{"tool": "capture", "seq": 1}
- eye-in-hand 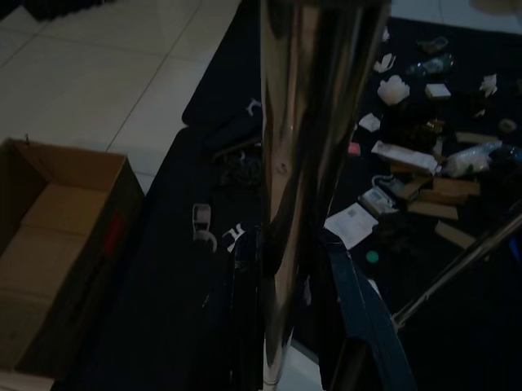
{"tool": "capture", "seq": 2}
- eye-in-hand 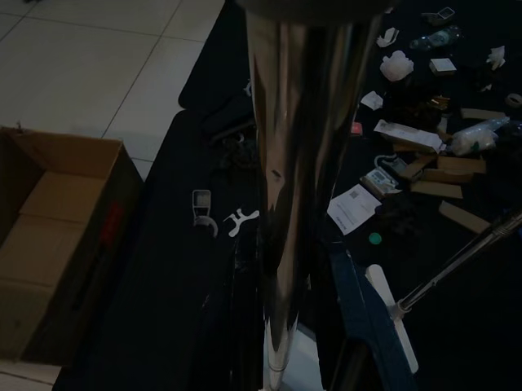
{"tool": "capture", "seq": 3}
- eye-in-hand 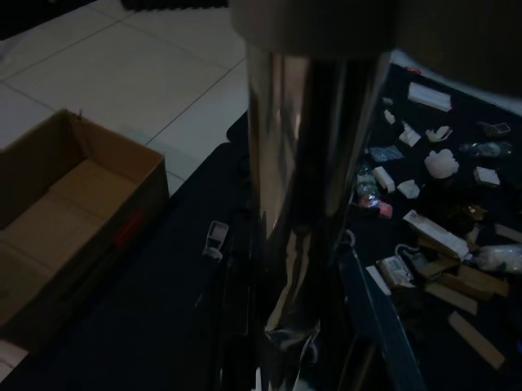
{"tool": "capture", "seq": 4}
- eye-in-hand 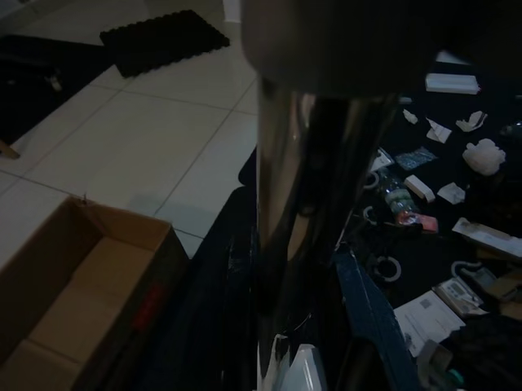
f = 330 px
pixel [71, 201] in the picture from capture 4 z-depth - 758 mm.
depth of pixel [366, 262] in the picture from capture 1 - 800 mm.
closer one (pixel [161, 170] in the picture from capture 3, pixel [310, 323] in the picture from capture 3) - Pixel [310, 323] in the picture from capture 3.
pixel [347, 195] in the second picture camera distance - 843 mm.
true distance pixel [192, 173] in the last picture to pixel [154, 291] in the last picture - 431 mm.
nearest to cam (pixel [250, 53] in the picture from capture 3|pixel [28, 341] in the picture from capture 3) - Pixel [250, 53] in the picture from capture 3.
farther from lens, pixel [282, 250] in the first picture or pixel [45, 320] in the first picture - Pixel [45, 320] in the first picture.
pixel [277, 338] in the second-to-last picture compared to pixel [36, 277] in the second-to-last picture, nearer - Pixel [277, 338] in the second-to-last picture.
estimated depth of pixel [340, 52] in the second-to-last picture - 55 mm.
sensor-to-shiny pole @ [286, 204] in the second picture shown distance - 66 mm.
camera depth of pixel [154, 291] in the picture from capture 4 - 682 mm.
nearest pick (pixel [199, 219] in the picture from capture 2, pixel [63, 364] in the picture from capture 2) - Pixel [63, 364] in the picture from capture 2.
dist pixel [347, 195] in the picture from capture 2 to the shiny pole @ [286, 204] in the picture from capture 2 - 804 mm.
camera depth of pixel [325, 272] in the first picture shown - 79 mm.
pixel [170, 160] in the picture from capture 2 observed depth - 881 mm.
